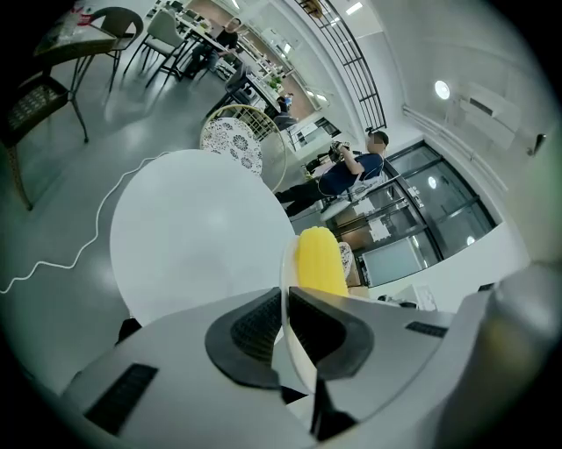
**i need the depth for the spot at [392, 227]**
~301.5 centimetres

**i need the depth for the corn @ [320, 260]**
~13.7 centimetres

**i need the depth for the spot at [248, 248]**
~31.0 centimetres

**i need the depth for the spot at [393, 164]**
~358.3 centimetres

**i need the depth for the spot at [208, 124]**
~49.9 centimetres

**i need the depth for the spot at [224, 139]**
~59.2 centimetres

